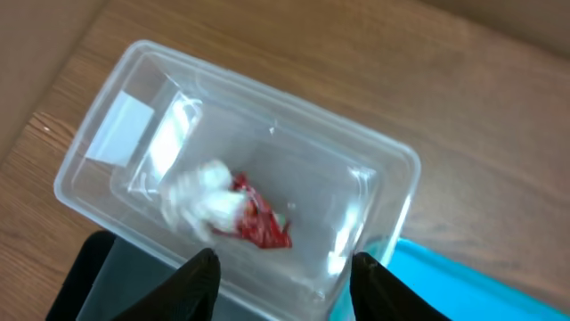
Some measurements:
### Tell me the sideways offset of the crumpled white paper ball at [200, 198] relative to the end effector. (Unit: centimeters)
left: 9.2 centimeters

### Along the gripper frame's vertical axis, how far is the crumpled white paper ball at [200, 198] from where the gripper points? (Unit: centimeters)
down: 10.1 centimeters

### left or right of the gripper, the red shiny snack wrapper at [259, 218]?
left

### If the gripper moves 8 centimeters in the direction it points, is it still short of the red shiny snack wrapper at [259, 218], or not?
yes

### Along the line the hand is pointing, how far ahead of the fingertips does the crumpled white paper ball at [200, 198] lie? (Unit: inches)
about 7.5 inches

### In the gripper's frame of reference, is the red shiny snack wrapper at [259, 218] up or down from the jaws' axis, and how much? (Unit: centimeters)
down: 13.1 centimeters

